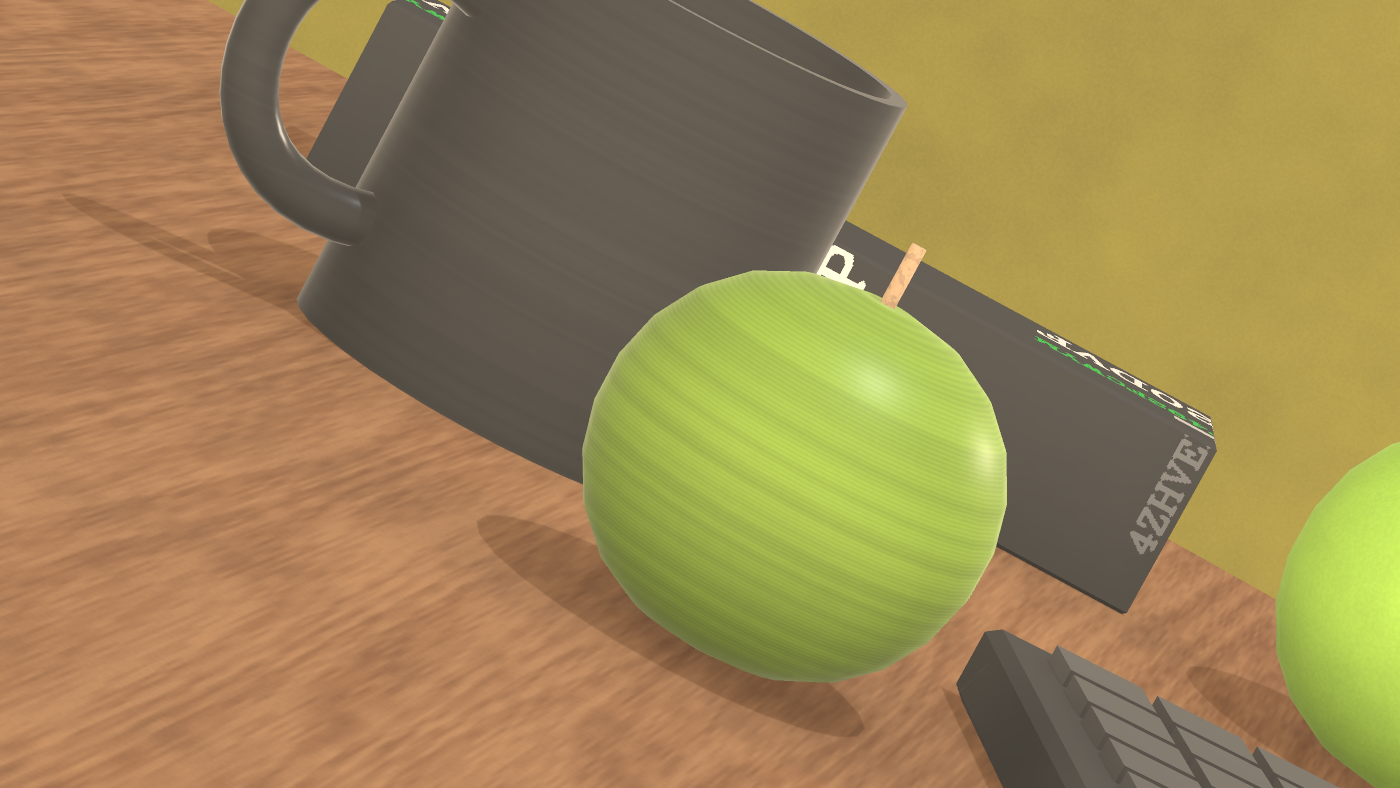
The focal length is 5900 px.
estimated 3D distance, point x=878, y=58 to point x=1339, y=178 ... 0.12 metres
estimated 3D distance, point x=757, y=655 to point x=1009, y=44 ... 0.67 metres
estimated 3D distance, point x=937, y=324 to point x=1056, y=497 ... 0.04 metres
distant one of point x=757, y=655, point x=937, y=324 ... point x=937, y=324
